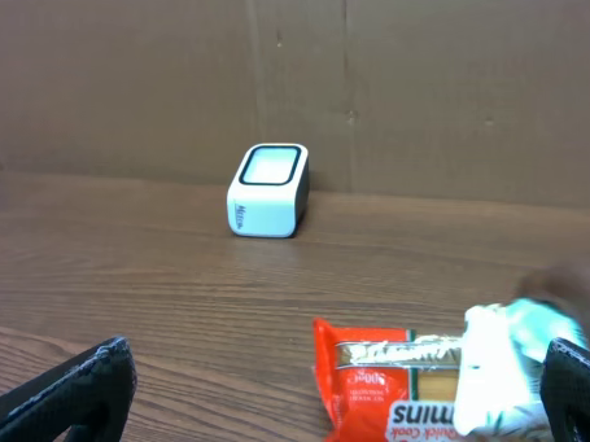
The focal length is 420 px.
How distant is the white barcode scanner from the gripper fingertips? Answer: I estimate 44.0 cm.
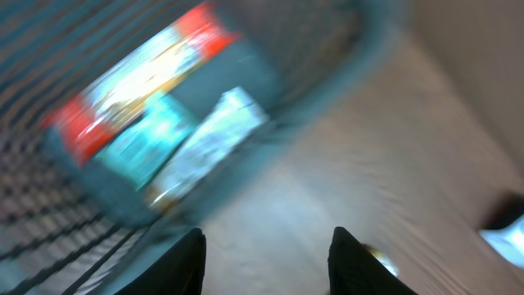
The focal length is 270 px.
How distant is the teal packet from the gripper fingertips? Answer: I estimate 36.3 cm.
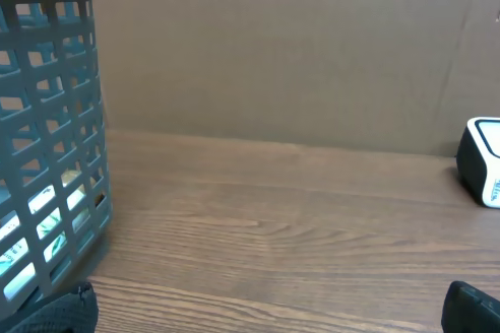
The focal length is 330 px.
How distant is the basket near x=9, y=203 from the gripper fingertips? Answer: I estimate 19.0 cm.
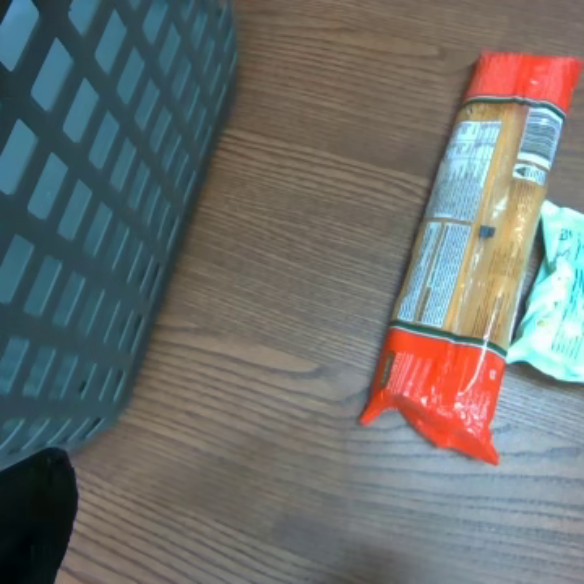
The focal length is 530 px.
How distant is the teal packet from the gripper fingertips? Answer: I estimate 28.1 cm.
